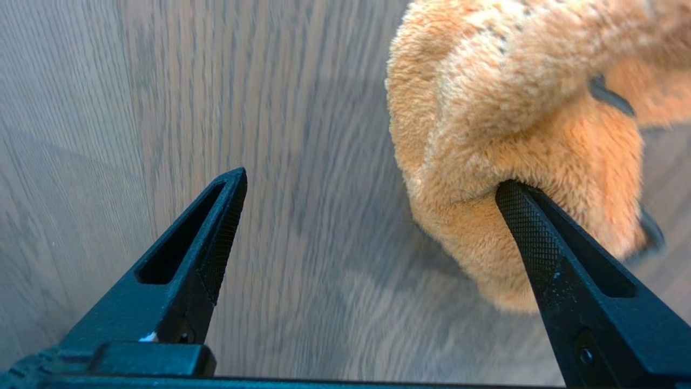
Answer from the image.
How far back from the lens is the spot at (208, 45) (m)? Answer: 0.174
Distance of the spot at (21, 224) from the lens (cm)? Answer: 31.9
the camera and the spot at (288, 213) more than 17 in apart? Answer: No.
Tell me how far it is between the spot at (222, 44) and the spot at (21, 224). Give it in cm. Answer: 30.0
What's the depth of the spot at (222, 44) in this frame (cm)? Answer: 17.0
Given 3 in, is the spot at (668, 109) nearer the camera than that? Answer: No.
